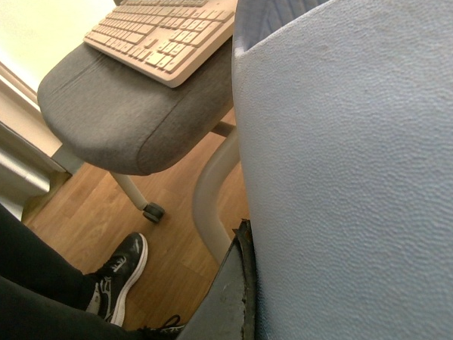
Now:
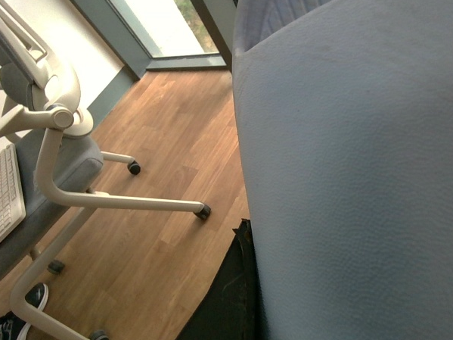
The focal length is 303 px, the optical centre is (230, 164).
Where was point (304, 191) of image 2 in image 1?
moved
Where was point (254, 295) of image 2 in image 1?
on the gripper
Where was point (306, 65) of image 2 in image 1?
moved
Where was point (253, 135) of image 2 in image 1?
moved
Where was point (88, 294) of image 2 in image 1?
hidden
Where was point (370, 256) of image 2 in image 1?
moved
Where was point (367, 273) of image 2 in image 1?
moved
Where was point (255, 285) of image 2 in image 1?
on the gripper
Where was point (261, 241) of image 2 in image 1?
on the gripper
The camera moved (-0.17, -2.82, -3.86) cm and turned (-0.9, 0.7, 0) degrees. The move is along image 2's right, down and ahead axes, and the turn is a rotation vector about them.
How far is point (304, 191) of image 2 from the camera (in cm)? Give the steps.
Same point in image 1: it moved, so can't triangulate
Depth ~ 6.9 cm
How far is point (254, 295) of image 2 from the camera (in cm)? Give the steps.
Same point in image 1: it moves with the camera, so can't triangulate
Depth ~ 6.5 cm
